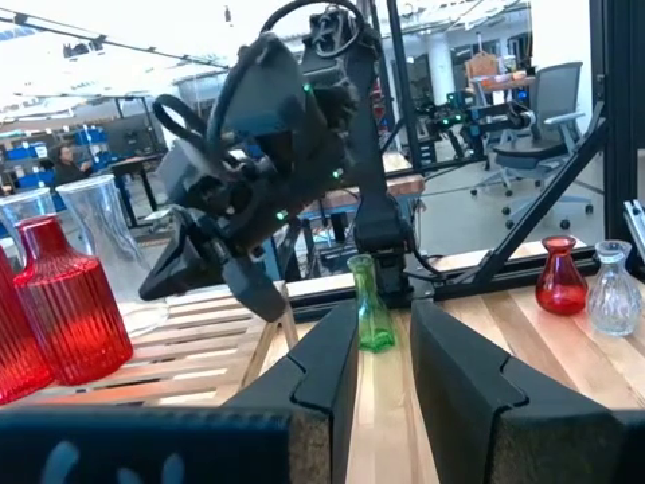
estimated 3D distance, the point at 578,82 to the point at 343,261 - 2.18m.
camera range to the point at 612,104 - 0.58m.
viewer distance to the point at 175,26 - 5.02m.
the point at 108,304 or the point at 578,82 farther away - The point at 578,82.
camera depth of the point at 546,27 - 4.33m.
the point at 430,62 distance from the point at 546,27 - 1.21m.
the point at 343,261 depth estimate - 2.66m.
